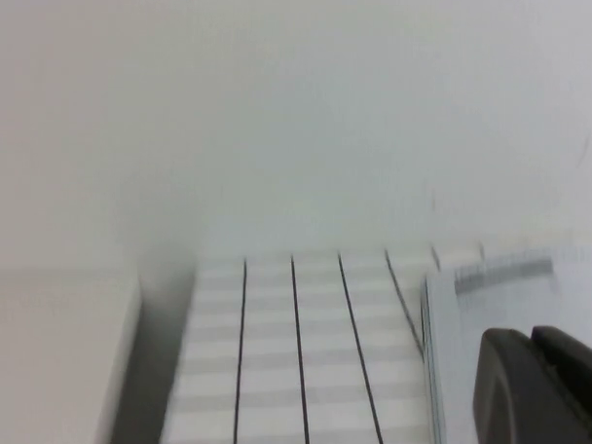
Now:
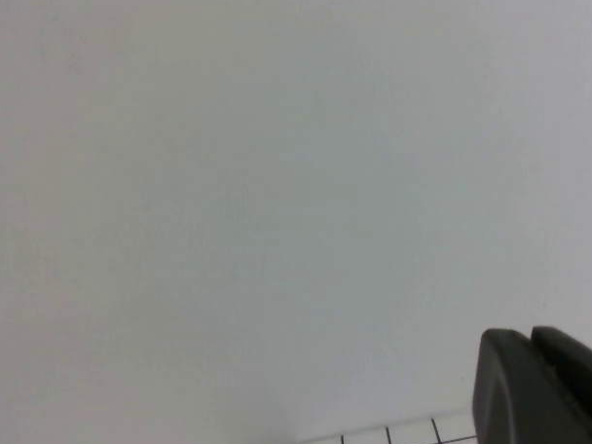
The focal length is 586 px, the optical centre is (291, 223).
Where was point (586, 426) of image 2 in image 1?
on the gripper
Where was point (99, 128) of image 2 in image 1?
out of view
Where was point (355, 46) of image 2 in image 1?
out of view
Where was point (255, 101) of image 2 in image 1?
out of view
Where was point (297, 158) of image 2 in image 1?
out of view
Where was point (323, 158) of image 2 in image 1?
out of view
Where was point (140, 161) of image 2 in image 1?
out of view
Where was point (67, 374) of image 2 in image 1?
out of view
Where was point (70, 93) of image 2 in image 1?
out of view
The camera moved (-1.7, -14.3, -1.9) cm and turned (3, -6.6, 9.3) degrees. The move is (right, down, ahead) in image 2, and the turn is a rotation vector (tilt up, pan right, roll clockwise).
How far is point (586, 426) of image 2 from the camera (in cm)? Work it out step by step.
Same point in image 1: it moves with the camera, so can't triangulate
Depth ≈ 7.6 cm
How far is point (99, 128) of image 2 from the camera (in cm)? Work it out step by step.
Same point in image 1: out of view, so can't triangulate
Depth ≈ 43.0 cm
